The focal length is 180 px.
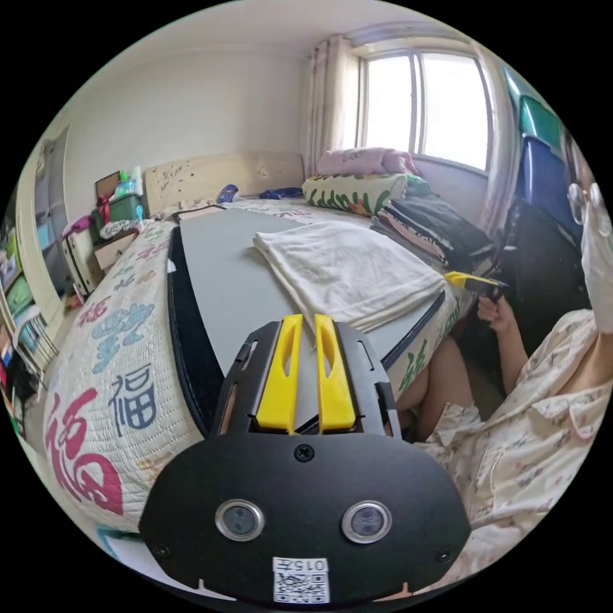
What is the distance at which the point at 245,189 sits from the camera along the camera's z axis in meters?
2.082

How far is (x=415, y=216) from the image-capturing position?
0.621m

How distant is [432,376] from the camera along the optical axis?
0.514 metres

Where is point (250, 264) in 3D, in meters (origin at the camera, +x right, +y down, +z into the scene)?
(-0.142, -0.116, 0.414)

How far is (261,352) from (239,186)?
2776 millimetres

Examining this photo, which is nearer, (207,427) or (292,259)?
(207,427)

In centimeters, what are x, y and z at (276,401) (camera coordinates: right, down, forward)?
(-1.3, 3.7, 6.8)

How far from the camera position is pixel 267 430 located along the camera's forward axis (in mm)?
60

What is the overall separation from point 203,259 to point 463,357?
3.055ft

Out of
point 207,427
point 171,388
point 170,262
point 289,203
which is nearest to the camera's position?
point 207,427

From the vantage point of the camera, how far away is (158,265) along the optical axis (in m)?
0.462

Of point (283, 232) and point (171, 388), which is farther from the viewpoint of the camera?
point (283, 232)

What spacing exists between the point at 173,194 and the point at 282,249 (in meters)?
2.401

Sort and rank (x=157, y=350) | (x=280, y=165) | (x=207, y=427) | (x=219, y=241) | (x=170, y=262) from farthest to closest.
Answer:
1. (x=280, y=165)
2. (x=219, y=241)
3. (x=170, y=262)
4. (x=157, y=350)
5. (x=207, y=427)

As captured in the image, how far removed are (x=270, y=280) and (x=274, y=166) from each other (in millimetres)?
2822

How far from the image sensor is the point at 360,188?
42.85 inches

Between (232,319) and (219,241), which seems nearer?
(232,319)

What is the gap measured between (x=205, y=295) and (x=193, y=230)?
74.9cm

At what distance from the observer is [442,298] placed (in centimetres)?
35.5

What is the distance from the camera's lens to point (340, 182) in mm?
1231

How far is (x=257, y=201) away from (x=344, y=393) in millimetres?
2250

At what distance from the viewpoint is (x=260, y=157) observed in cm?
196.7

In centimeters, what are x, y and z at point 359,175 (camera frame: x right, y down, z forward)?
(39.7, -106.2, 112.2)
